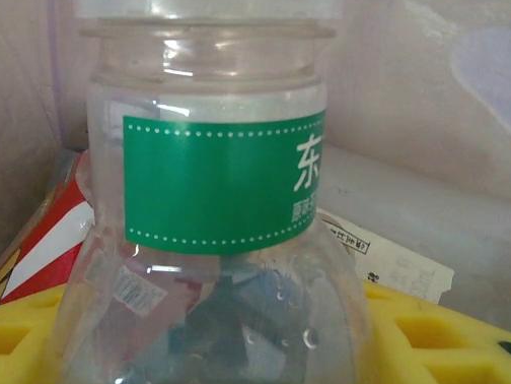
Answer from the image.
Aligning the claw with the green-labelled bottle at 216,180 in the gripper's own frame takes 0.001 m to the right and 0.040 m up.
